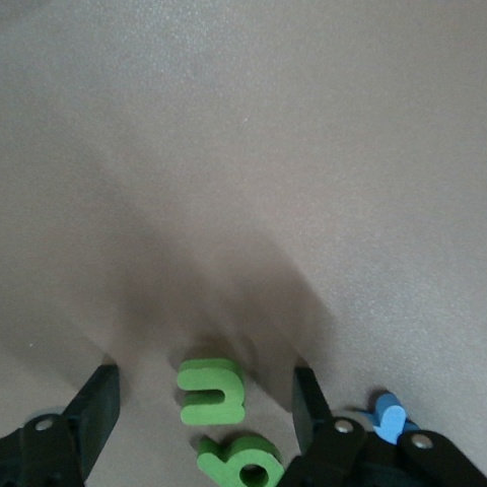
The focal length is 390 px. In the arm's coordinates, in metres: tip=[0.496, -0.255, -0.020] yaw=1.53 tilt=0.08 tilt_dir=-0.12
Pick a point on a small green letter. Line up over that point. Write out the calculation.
Small green letter: pixel (211, 391)
Where the gripper would land: (204, 396)
Offset right in the image: about 0.004 m
Offset up in the image: about 0.008 m
Image right, in the arm's axes = (cos(yaw), sin(yaw)) = (cos(1.53), sin(1.53)) = (0.041, 0.999)
Image up, in the arm's axes = (-sin(yaw), cos(yaw)) = (-0.999, 0.041)
Move = offset right * image right + offset up * image up = 0.004 * (0.041, 0.999) + 0.008 * (-0.999, 0.041) = (-0.008, 0.004) m
Goal = tip + move = (0.496, -0.255) + (-0.008, 0.004) = (0.488, -0.251) m
Distance to move = sqrt((-0.008)^2 + 0.004^2) = 0.009 m
Lined up already (within 0.02 m)? 0.009 < 0.02, so yes
